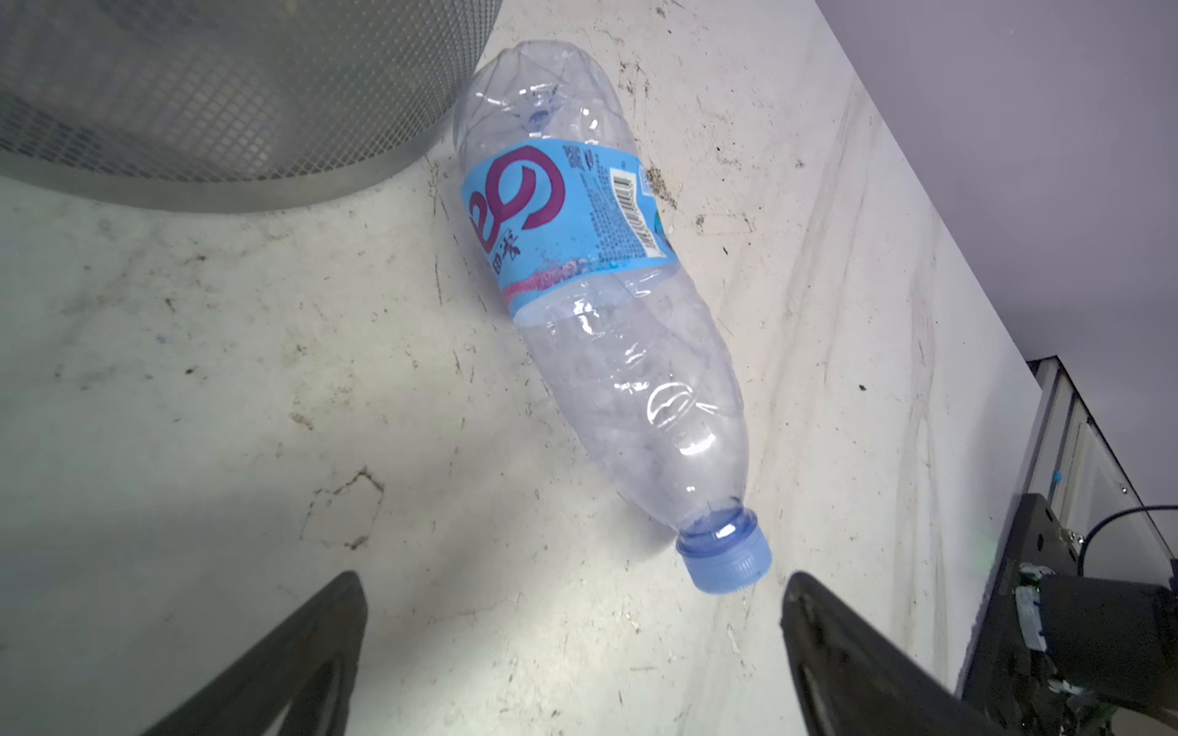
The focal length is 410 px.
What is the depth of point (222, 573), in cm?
11.7
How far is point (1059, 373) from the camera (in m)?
0.455
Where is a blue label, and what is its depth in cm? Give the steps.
Position in the image: (562, 208)
Edges: (539, 139), (585, 272)
Size in pixels = √((585 − 539)² + (272 − 139)²) = 141 px
Physical size ≈ 4.5 cm
Distance = focal length × physical size ÷ size in pixels = 410 × 4.5 ÷ 141 = 13.1 cm
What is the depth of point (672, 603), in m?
0.175
